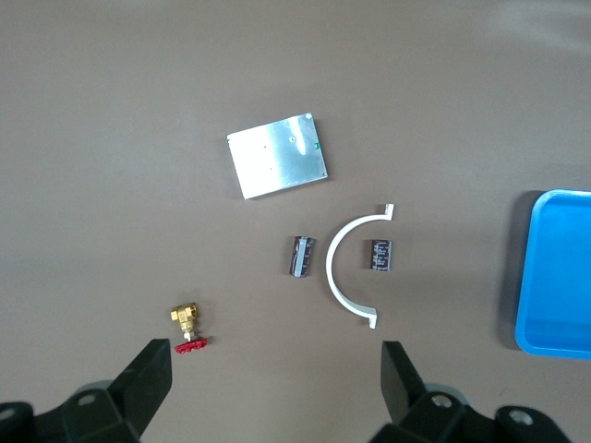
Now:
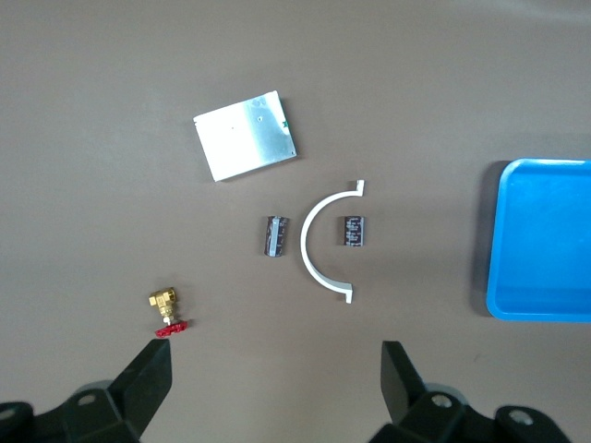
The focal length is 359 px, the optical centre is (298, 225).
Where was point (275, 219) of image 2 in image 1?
[302, 239]
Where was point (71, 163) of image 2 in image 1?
[104, 175]
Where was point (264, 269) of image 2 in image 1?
[288, 290]
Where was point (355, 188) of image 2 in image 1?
[383, 212]
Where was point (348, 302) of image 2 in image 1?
[372, 327]
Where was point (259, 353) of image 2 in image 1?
[277, 375]
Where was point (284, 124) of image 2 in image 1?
[317, 145]
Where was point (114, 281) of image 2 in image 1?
[136, 293]
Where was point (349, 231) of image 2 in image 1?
[376, 255]
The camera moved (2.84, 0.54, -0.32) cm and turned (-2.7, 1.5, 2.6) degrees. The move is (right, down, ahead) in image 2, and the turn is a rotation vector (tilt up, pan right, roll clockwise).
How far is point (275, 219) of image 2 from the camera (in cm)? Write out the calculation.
In image 1: (302, 239)
Lens distortion: small
Corrected for the turn = (302, 239) rotated by (2.7, -1.5, -2.6) degrees = (293, 222)
Disparity in x = 293 − 275 = 18 px
Pixels from centre = 293 − 298 = -5 px
Depth = (focal length × move right − pixels from centre × move ahead) / disparity = (359 × 2.84 − (-5) × (-0.32)) / 18 = (1019.56 − 1.6) / 18 = 1017.96 / 18 = 56.6 cm
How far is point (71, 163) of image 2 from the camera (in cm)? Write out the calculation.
In image 1: (104, 175)
Lens distortion: small
Corrected for the turn = (104, 175) rotated by (2.7, -1.5, -2.6) degrees = (88, 166)
Disparity in x = 88 − 71 = 17 px
Pixels from centre = 88 − 298 = -210 px
Depth = (focal length × move right − pixels from centre × move ahead) / disparity = (359 × 2.84 − (-210) × (-0.32)) / 17 = (1019.56 − 67.2) / 17 = 952.36 / 17 = 56.0 cm
